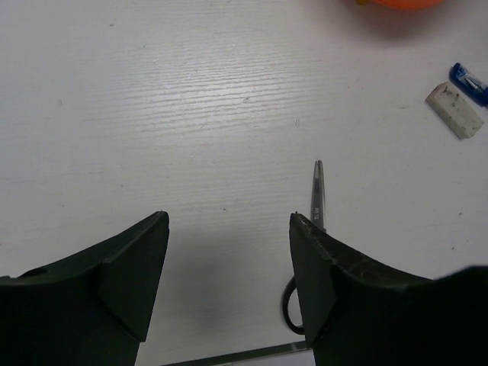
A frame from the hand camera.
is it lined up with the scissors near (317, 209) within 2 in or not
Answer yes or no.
no
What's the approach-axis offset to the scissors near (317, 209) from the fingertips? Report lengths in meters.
0.074 m
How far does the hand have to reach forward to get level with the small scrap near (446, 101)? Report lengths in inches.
5.9 in
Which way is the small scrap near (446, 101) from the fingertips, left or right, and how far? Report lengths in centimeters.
19.3 cm to the right
